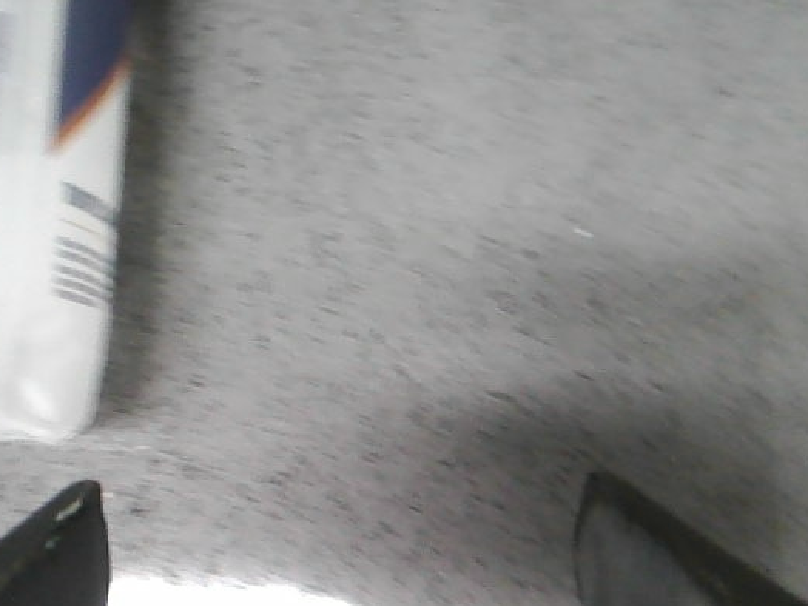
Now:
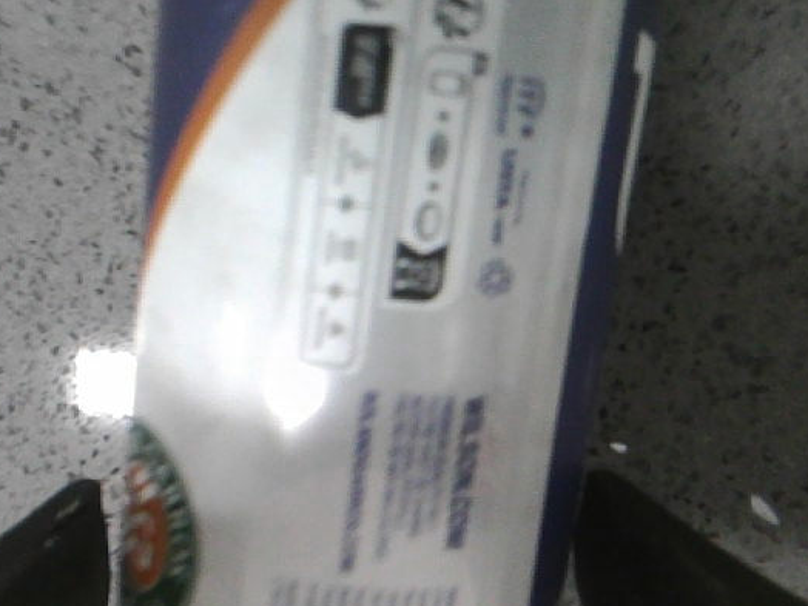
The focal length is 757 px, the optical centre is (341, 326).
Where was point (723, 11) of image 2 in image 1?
out of view
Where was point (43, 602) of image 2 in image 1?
on the gripper
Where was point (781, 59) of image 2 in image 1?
out of view
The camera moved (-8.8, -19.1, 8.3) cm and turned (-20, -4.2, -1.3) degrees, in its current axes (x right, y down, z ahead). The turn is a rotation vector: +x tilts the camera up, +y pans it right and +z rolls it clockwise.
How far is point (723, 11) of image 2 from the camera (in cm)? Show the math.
Same point in image 1: out of view, so can't triangulate
Depth ≈ 14.8 cm
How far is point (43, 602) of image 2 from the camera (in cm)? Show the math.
Same point in image 1: it moves with the camera, so can't triangulate
Depth ≈ 9.0 cm
